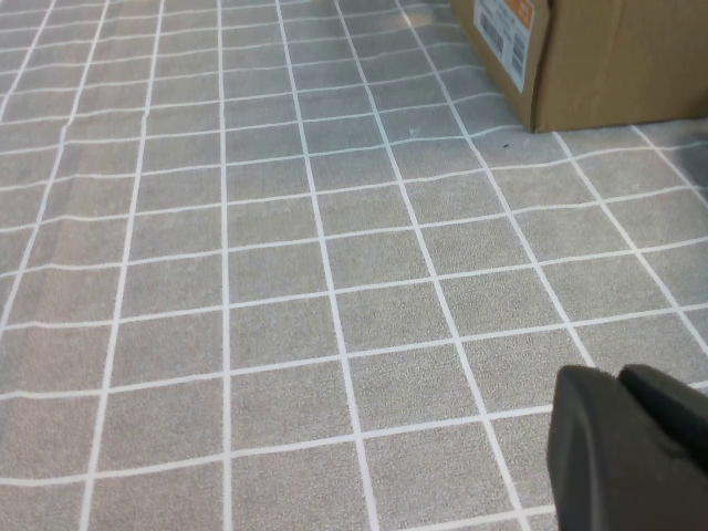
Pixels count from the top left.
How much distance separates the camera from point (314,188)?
I'd say 37.2 cm.
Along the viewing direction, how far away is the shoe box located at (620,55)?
It's about 36.4 cm away.
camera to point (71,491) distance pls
It's roughly 24.2 cm from the lens.
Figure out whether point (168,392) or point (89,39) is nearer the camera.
Point (168,392) sits closer.
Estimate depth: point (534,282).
About 30.7 cm from the camera.
